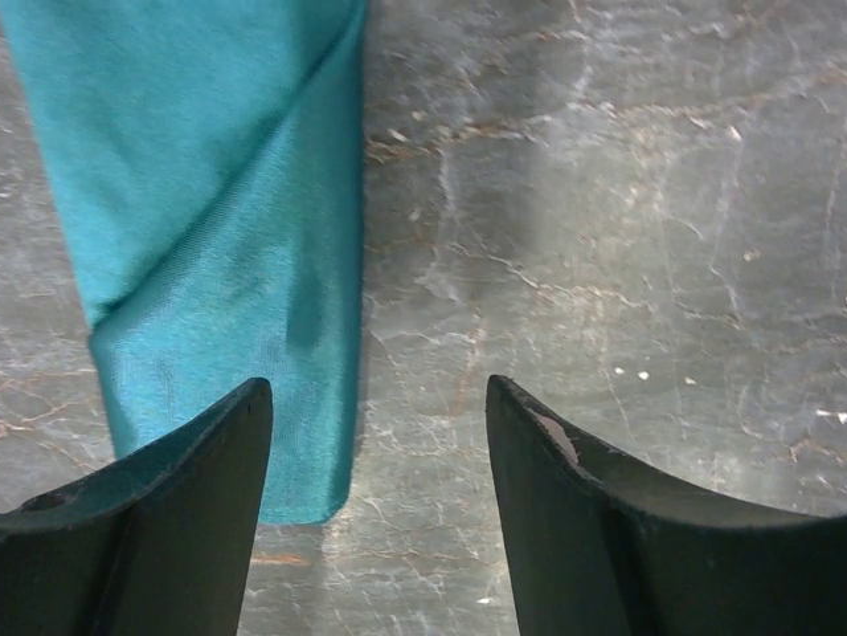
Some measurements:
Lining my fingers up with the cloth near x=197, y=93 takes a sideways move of 4.5 cm to the left.
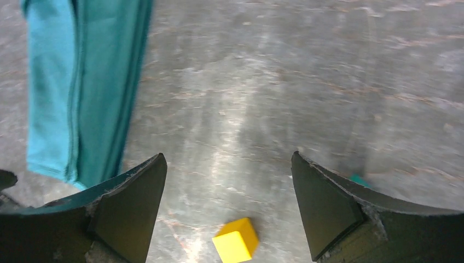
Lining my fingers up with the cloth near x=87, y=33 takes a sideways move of 15.2 cm to the left.
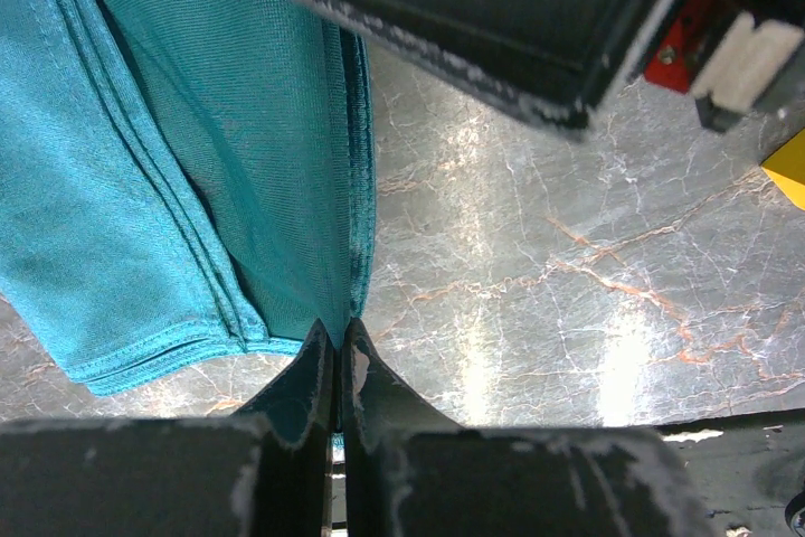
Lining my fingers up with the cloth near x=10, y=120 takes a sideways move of 10.1 cm to the left.
